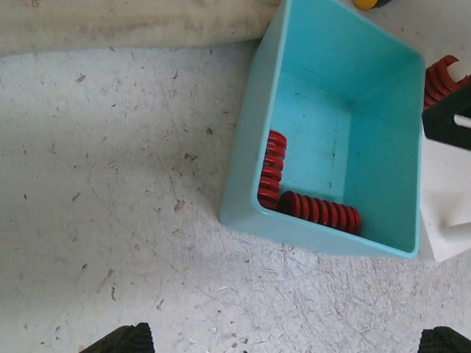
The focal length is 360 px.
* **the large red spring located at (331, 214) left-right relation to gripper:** Right.
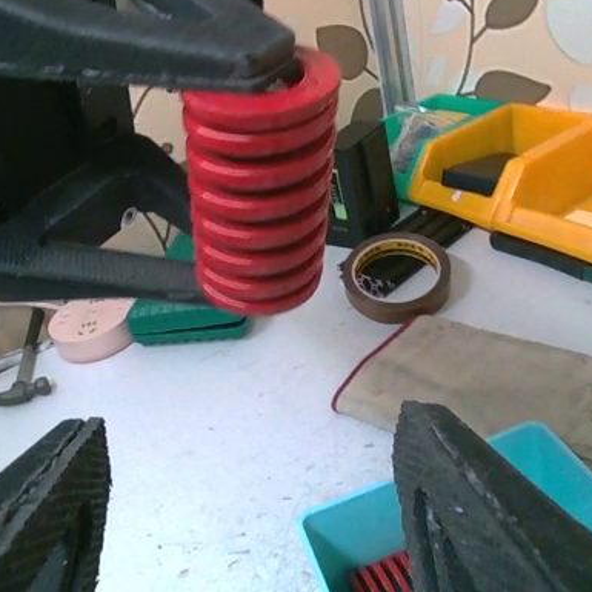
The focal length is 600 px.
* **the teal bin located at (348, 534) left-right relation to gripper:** Right.
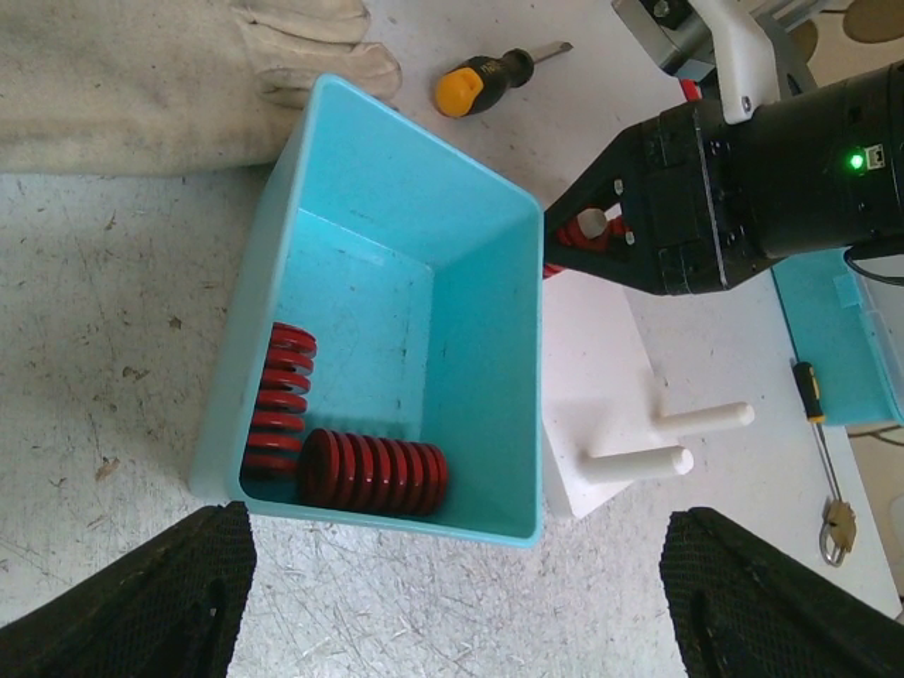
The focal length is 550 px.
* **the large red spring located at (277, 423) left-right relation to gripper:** Left.
